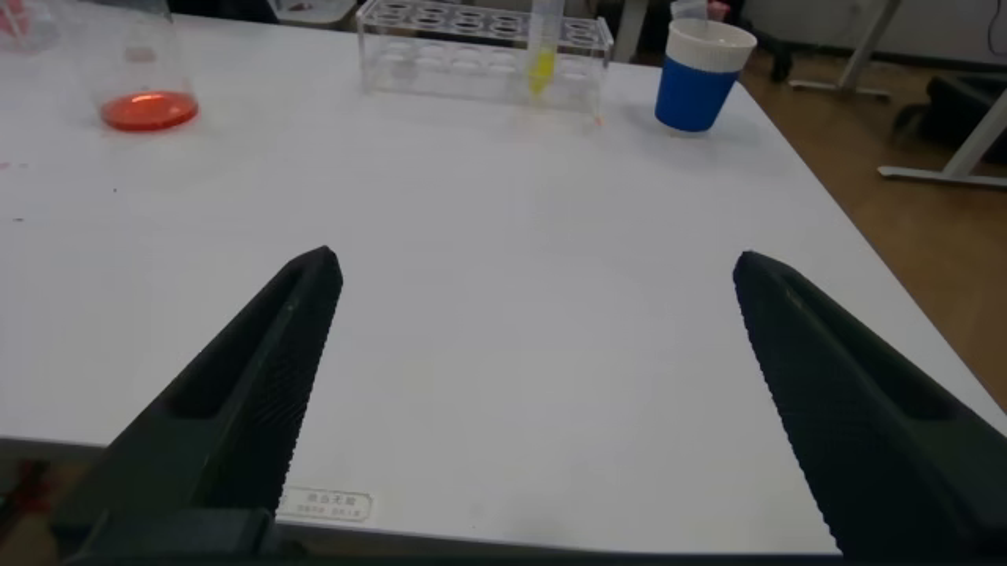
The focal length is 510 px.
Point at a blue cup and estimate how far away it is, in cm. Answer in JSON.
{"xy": [711, 46], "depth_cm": 43.7}
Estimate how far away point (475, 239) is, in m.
0.356
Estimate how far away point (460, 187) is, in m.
0.402
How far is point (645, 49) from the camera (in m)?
2.934
